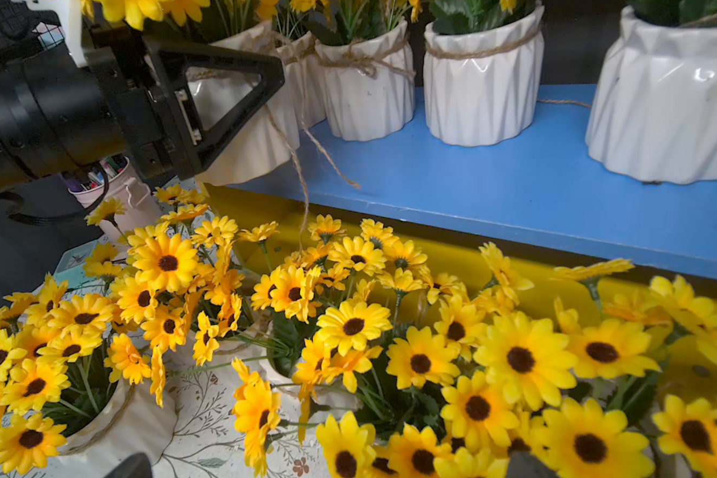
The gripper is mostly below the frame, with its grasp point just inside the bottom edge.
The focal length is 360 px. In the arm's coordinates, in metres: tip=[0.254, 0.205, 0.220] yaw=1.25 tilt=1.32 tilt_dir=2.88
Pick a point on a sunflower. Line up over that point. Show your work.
Sunflower: at (596, 458)
Where the gripper would land: below the image
Gap right in the image ≈ 0.095 m
Gap up in the image ≈ 0.031 m
Image right, in the arm's axes = (cos(yaw), sin(yaw)) = (cos(1.25), sin(1.25)) = (0.315, 0.949)
Image up, in the arm's axes = (-sin(yaw), cos(yaw)) = (-0.949, 0.315)
Move = gap right · image right + gap up · image up = 0.095 · (0.315, 0.949) + 0.031 · (-0.949, 0.315) = (0.001, 0.100) m
New position = tip + move = (0.254, 0.205) + (0.001, 0.100) = (0.255, 0.305) m
Distance to move = √(0.001² + 0.100²) = 0.100 m
Lined up before the move (within 0.02 m)? 0.100 ≥ 0.02, so no
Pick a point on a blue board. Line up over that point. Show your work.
Blue board: at (528, 191)
Where the gripper would land: below the image
Gap right in the image ≈ 0.125 m
Gap up in the image ≈ 0.192 m
Image right, in the arm's axes = (cos(yaw), sin(yaw)) = (cos(1.25), sin(1.25)) = (0.315, 0.949)
Image up, in the arm's axes = (-sin(yaw), cos(yaw)) = (-0.949, 0.315)
Move = gap right · image right + gap up · image up = 0.125 · (0.315, 0.949) + 0.192 · (-0.949, 0.315) = (-0.143, 0.179) m
New position = tip + move = (0.254, 0.205) + (-0.143, 0.179) = (0.111, 0.384) m
Distance to move = √((-0.143)² + 0.179²) = 0.229 m
Lined up before the move (within 0.02 m)? 0.229 ≥ 0.02, so no
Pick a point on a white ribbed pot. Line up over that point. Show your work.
White ribbed pot: at (690, 85)
Where the gripper would land: below the image
Gap right in the image ≈ 0.194 m
Gap up in the image ≈ 0.172 m
Image right, in the arm's axes = (cos(yaw), sin(yaw)) = (cos(1.25), sin(1.25)) = (0.315, 0.949)
Image up, in the arm's axes = (-sin(yaw), cos(yaw)) = (-0.949, 0.315)
Move = gap right · image right + gap up · image up = 0.194 · (0.315, 0.949) + 0.172 · (-0.949, 0.315) = (-0.102, 0.238) m
New position = tip + move = (0.254, 0.205) + (-0.102, 0.238) = (0.152, 0.443) m
Distance to move = √((-0.102)² + 0.238²) = 0.259 m
Lined up before the move (within 0.02 m)? 0.259 ≥ 0.02, so no
